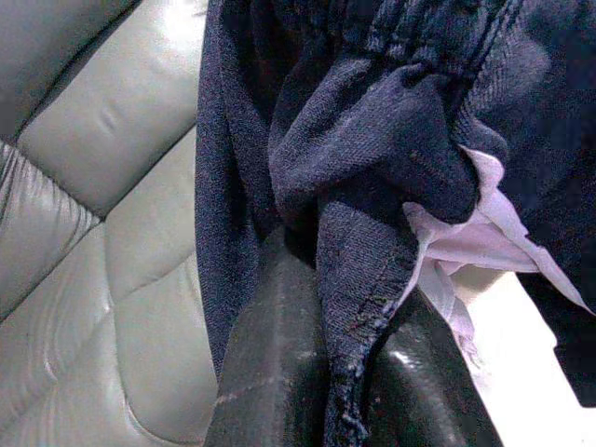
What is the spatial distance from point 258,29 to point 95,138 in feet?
2.736

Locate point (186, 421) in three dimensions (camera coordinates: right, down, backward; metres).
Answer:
(-0.158, 0.274, -0.519)

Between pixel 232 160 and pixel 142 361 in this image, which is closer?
pixel 232 160

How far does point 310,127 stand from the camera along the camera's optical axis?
6.7cm

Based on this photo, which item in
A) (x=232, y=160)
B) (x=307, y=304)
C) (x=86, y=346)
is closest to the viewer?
(x=307, y=304)

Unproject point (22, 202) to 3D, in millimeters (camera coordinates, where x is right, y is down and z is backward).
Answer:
(-601, -45, -812)

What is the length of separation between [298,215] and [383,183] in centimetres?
1.8

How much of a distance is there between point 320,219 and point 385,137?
0.67 inches

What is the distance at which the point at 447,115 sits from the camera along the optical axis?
2.50 inches

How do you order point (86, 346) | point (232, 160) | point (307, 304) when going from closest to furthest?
point (307, 304)
point (232, 160)
point (86, 346)

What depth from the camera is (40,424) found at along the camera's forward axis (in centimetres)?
57.9

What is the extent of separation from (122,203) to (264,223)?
824 mm

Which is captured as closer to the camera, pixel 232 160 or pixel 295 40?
pixel 295 40

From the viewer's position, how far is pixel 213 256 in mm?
104

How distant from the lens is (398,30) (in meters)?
0.063

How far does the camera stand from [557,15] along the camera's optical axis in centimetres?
6.3

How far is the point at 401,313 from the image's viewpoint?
0.061 meters

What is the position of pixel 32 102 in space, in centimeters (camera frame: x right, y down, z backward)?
(-55.3, -24.8, -77.3)

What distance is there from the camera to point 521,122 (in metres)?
0.067

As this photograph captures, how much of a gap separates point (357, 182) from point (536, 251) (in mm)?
68

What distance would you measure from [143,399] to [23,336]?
42.0 centimetres

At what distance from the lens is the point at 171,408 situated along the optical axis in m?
0.506

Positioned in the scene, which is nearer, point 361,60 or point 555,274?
point 361,60
